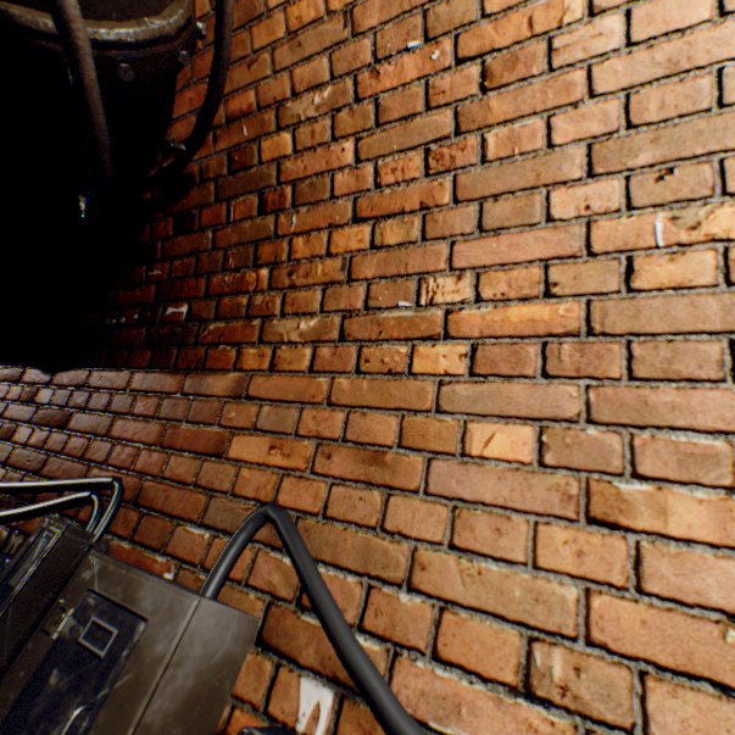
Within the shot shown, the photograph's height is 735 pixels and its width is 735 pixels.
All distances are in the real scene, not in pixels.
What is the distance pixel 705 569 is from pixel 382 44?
1442 millimetres

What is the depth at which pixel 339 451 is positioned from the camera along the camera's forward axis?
1.00 metres

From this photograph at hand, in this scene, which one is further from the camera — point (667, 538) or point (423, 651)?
point (423, 651)

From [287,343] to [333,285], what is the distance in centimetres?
23

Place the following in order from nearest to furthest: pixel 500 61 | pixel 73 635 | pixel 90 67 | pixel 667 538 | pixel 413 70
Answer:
pixel 667 538 → pixel 90 67 → pixel 73 635 → pixel 500 61 → pixel 413 70

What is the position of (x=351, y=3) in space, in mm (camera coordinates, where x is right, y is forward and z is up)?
(-48, 1148, 1085)

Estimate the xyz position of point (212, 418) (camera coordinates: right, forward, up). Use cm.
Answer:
(-50, 126, -17)

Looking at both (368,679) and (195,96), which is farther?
(195,96)

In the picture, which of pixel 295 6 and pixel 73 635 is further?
pixel 295 6

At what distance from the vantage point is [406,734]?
0.60 m

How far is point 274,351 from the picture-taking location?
123 centimetres

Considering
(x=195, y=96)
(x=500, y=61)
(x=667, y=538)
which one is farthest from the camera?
(x=195, y=96)

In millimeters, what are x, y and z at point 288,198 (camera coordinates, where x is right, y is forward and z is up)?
(-268, 1313, 572)

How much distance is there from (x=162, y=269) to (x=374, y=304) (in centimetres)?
104

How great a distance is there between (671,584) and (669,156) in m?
0.82

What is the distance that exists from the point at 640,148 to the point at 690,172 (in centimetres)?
11

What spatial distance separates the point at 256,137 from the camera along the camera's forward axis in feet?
4.53

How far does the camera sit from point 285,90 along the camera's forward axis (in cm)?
130

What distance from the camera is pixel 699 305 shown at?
0.74 metres

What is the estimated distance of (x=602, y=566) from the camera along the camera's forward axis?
0.67m

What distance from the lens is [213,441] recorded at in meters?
1.21

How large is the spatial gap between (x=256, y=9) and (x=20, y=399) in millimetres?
2010

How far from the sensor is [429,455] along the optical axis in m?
0.89
